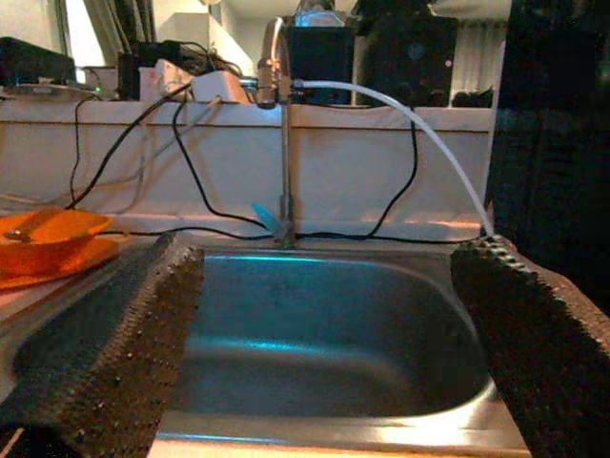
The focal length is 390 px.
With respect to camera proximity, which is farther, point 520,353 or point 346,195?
point 346,195

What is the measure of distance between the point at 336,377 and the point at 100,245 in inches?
15.34

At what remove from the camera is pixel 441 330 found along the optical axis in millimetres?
445

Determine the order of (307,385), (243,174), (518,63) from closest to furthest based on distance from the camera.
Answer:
1. (518,63)
2. (307,385)
3. (243,174)

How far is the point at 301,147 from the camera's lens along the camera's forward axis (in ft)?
2.010

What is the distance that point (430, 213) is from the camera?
63.7 cm

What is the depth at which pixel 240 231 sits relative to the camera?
64.7 cm

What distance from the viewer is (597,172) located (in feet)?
1.072

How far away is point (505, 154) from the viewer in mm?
472

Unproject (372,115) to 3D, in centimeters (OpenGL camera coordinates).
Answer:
(10.5, 16.5, -58.6)

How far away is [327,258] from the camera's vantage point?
22.72 inches

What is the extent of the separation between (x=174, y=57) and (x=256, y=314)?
17.43 inches

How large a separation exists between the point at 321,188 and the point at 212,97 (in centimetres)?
22.0

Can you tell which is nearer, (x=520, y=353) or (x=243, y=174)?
(x=520, y=353)

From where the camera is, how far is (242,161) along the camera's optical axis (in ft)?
2.039

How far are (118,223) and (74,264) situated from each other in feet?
0.559

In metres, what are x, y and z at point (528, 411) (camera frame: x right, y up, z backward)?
(0.044, -0.036, -0.074)

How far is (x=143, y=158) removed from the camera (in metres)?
0.631

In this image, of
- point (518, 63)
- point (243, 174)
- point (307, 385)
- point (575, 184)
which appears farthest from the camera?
point (243, 174)

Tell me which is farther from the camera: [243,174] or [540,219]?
[243,174]

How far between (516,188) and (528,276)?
1.391ft

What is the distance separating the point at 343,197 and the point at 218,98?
248 mm

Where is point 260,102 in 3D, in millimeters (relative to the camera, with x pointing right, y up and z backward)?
(-44, 125, -396)
